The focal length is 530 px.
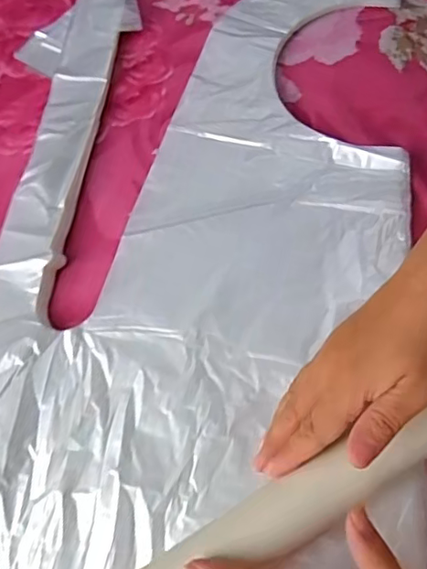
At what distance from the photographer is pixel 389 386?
10.91 inches

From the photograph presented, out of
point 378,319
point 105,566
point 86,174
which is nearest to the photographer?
point 378,319

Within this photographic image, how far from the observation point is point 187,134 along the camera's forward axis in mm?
458

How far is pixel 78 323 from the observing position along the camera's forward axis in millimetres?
422

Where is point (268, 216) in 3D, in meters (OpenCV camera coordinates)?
(0.047, -0.056, 0.415)

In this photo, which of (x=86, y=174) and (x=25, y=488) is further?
(x=86, y=174)

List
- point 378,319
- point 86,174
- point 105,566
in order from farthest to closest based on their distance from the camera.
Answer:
point 86,174, point 105,566, point 378,319

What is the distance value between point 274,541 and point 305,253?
19.0 cm

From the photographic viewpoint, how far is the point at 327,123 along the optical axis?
0.44m

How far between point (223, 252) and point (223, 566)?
0.669ft

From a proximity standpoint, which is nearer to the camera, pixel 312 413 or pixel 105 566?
pixel 312 413

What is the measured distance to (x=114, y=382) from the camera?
392 millimetres

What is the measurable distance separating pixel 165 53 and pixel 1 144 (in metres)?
0.16

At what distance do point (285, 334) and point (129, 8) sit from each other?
0.36m

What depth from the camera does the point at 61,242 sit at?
44.2 cm

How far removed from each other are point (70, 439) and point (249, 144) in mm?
251

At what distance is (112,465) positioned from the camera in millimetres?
372

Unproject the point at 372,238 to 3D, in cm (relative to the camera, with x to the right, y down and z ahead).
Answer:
(12.5, -3.7, 39.2)

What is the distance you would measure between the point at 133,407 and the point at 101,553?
3.23 inches

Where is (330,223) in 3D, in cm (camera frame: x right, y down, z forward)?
(9.4, -4.9, 40.4)

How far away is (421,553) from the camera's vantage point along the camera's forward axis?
0.32 m

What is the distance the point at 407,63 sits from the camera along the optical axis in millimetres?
457
